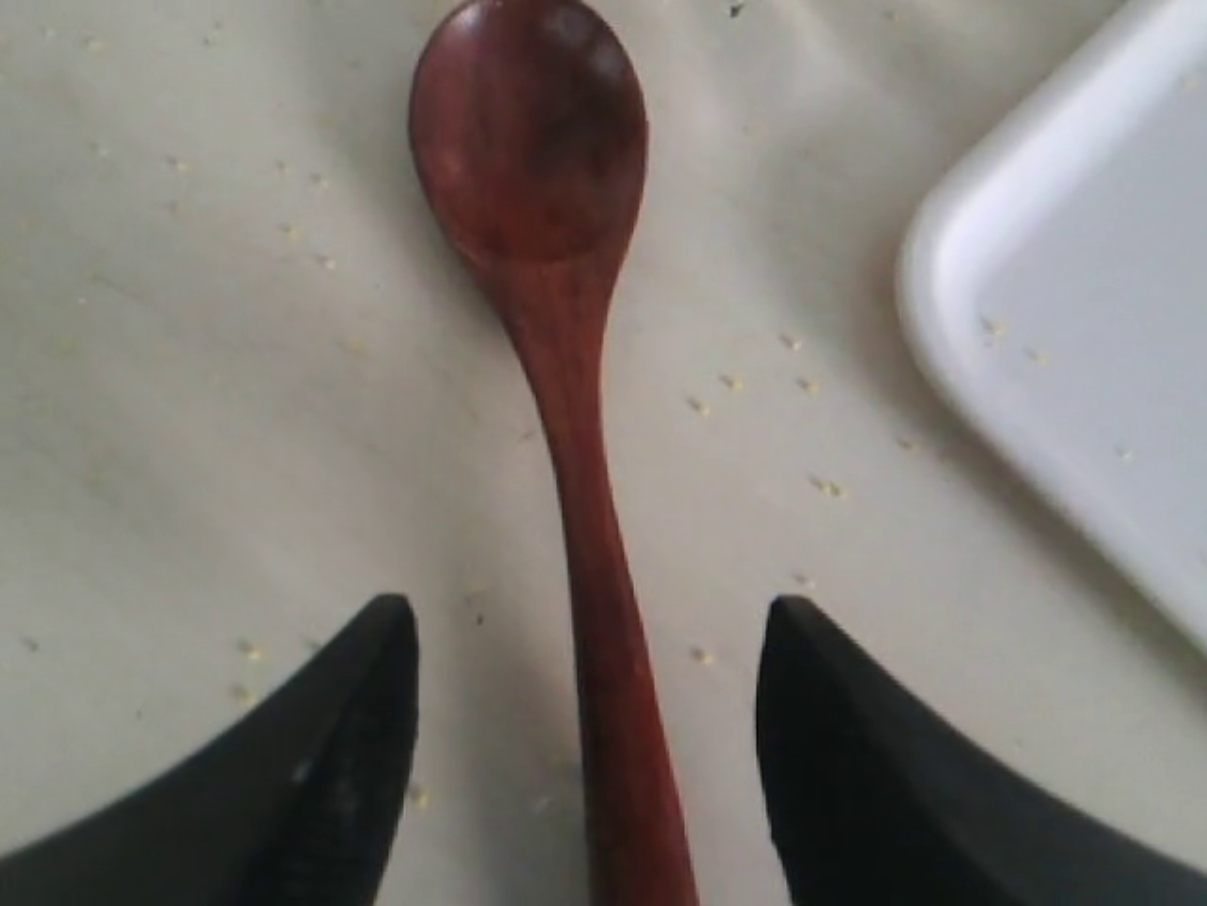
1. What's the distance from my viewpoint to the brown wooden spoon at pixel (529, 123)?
~164 mm
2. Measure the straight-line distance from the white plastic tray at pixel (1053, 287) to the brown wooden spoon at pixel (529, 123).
~105 mm
